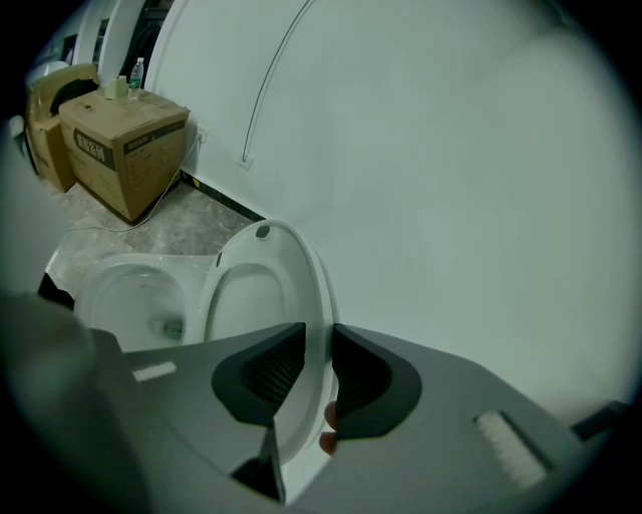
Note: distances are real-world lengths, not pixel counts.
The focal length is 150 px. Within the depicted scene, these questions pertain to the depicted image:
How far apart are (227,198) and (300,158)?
23.34 inches

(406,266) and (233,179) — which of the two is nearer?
(406,266)

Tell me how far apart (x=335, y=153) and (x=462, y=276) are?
2.512ft

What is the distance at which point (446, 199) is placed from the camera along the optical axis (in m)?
0.300

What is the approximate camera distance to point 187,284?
12.94 inches

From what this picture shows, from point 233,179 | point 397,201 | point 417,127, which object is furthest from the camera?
point 233,179

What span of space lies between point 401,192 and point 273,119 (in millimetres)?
694

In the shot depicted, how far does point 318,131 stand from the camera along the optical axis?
622mm

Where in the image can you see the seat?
(296,256)

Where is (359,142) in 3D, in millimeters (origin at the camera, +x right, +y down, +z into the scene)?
(187, -556, 644)

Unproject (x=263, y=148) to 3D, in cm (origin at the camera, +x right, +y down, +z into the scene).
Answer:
(-31.8, -57.3, 69.5)

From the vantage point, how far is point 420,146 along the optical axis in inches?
17.25

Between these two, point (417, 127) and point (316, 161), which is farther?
point (316, 161)

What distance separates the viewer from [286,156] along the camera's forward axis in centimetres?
72.8

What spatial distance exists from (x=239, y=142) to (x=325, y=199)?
23.90 inches

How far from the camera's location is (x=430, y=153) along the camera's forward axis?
1.270 feet

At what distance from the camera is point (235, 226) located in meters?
0.964

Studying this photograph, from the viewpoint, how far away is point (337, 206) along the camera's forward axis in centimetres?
81.4
